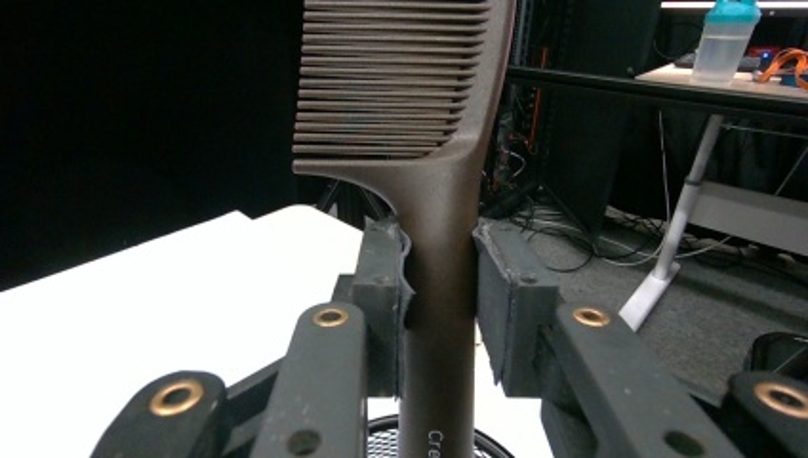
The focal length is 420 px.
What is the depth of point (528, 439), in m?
0.257
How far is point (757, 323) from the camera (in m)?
1.292
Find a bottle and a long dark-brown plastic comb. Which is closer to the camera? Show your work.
Bottle: at (719, 67), depth ≈ 86.5 cm
Long dark-brown plastic comb: at (403, 69), depth ≈ 9.7 cm
Comparison: 9.7 < 86.5
Closer to the camera: long dark-brown plastic comb
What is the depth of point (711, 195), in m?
1.278
